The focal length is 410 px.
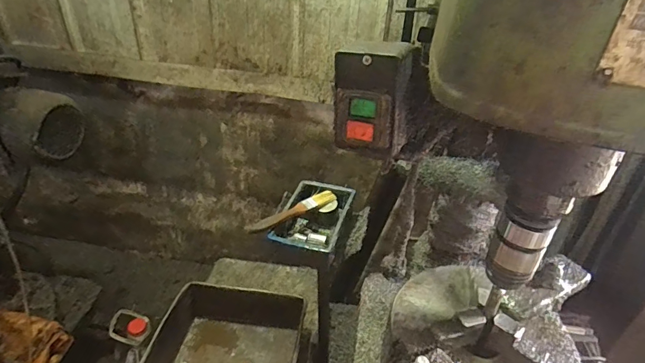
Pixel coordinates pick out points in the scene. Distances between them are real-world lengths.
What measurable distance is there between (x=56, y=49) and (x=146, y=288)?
113.1 centimetres

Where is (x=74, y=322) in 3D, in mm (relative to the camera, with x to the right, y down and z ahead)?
(-746, 425, 1233)

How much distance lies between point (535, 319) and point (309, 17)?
94.1cm

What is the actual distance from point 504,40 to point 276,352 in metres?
0.85

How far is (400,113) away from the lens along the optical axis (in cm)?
34.9

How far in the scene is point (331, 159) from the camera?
147.7 centimetres

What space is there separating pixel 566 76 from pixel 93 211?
79.01 inches

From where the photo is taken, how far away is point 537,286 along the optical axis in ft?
1.57

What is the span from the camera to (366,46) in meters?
1.17

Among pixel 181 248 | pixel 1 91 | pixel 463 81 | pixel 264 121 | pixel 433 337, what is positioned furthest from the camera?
pixel 181 248

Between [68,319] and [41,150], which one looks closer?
[41,150]

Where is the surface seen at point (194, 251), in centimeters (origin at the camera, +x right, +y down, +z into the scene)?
(-59.0, 32.5, 188.6)

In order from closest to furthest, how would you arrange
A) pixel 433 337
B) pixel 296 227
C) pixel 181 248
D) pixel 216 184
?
pixel 433 337, pixel 296 227, pixel 216 184, pixel 181 248

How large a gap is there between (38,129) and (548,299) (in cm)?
109.4

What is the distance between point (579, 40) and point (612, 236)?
1.33 meters

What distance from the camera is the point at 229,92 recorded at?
1.36 meters

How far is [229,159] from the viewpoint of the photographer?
1.50 metres

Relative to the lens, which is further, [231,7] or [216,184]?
[216,184]

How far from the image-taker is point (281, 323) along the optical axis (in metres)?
0.98

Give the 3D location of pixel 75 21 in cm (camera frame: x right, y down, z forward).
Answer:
(-78.5, -50.9, 130.3)

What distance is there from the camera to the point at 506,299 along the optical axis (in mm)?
471

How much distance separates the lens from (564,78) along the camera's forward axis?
0.20m

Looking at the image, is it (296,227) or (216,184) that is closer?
(296,227)
